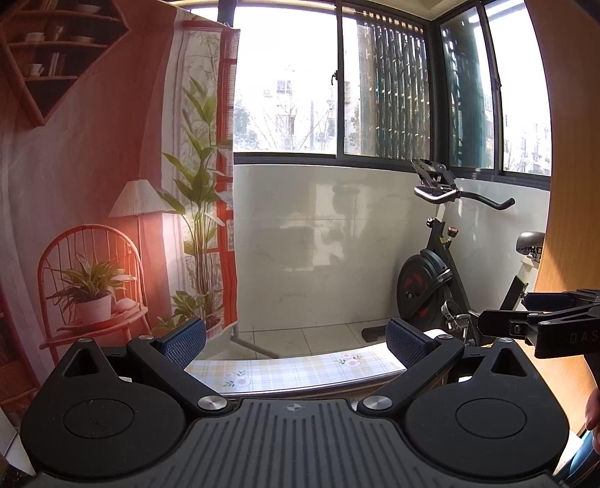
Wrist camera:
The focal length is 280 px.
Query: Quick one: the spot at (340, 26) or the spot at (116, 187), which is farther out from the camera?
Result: It's the spot at (340, 26).
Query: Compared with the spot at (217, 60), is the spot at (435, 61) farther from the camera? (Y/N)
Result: Y
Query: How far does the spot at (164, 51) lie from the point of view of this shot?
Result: 2.6 feet.
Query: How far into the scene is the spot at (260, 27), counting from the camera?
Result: Its depth is about 4.3 feet.
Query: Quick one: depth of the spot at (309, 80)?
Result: That's 4.9 feet.
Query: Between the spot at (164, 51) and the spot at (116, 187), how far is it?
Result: They're about 1.8 feet apart.
